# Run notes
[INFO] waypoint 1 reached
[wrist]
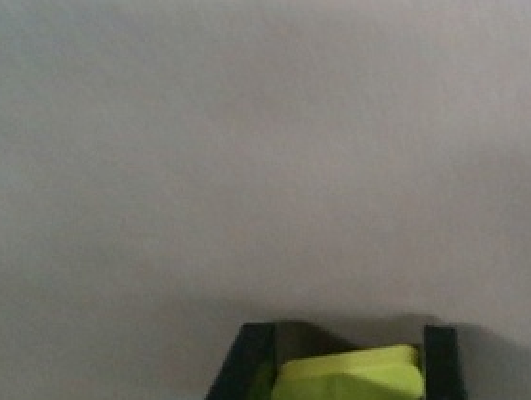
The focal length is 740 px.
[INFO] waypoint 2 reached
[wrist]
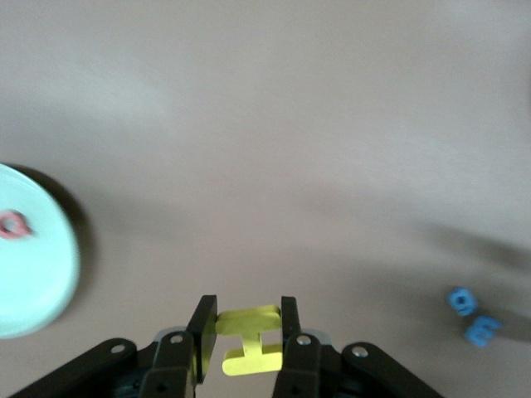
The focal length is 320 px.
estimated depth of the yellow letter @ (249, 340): 15 centimeters
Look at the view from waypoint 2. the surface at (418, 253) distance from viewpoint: 38 centimeters
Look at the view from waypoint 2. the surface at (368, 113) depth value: 36 centimeters
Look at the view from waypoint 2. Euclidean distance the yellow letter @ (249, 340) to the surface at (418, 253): 30 centimeters
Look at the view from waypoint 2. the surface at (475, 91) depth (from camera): 35 centimeters
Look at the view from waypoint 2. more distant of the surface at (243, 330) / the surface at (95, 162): the surface at (95, 162)
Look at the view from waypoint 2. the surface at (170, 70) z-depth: 35 centimeters
